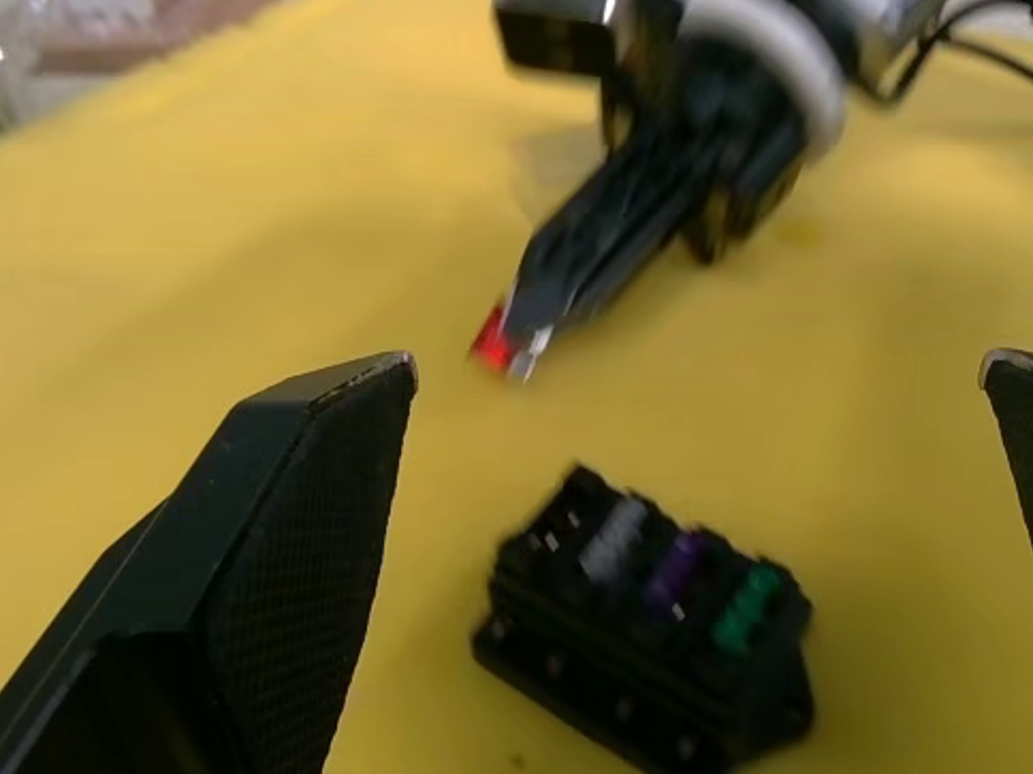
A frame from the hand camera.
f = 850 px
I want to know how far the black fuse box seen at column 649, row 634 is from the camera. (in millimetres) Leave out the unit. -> 171
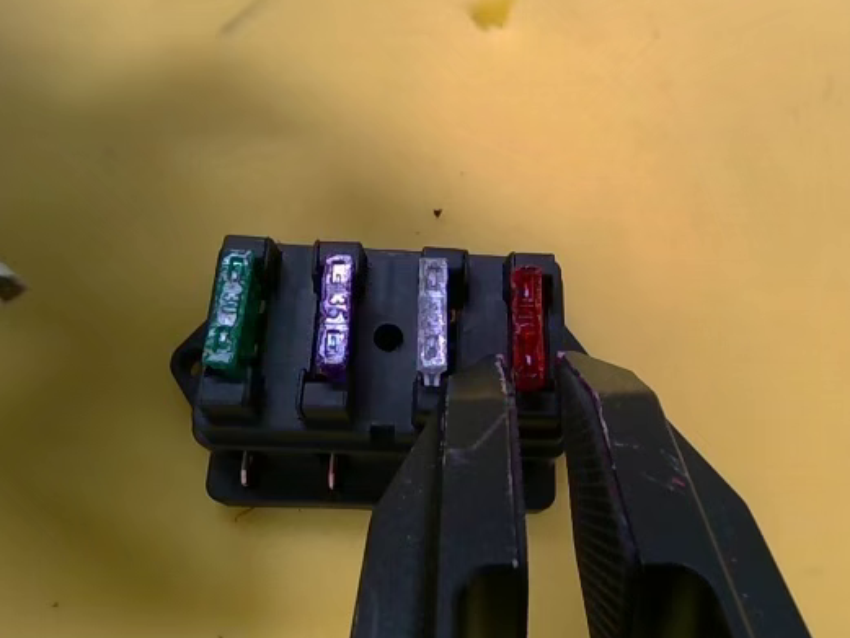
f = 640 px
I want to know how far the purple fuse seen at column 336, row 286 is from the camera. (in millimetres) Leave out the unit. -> 110
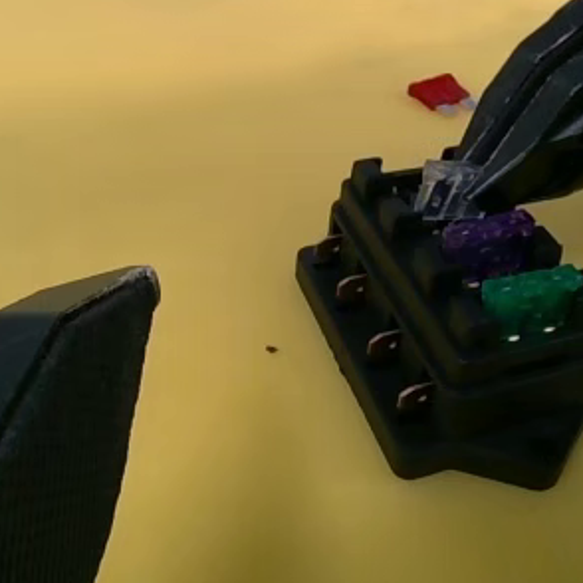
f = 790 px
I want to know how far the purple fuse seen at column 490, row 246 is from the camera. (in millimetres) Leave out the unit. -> 152
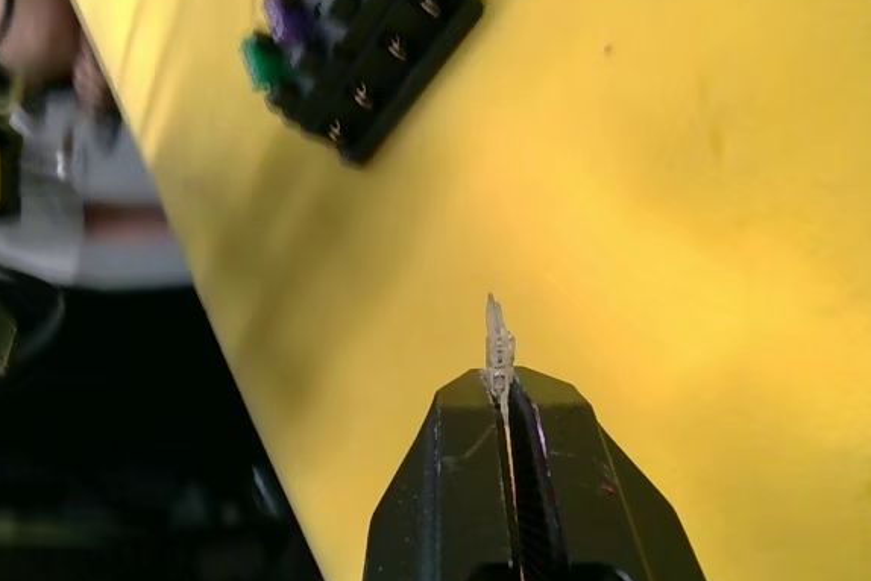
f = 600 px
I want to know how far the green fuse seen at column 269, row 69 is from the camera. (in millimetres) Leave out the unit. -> 182
